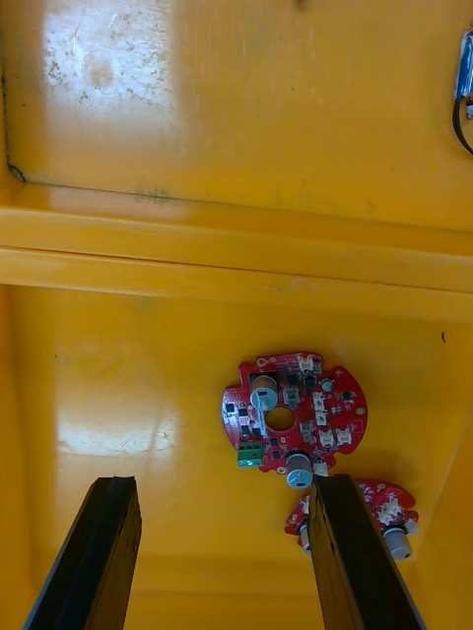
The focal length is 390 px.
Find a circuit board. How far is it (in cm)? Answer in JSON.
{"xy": [325, 414], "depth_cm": 24.1}
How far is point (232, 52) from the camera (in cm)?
18.8
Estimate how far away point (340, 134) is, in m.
0.202
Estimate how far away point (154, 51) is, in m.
0.186
